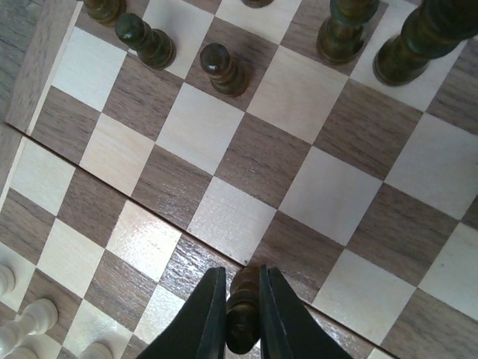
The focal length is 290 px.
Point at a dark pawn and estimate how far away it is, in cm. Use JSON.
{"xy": [154, 46], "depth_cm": 11.5}
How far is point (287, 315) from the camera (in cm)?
6.1
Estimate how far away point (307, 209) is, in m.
0.12
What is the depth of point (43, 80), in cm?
14.0
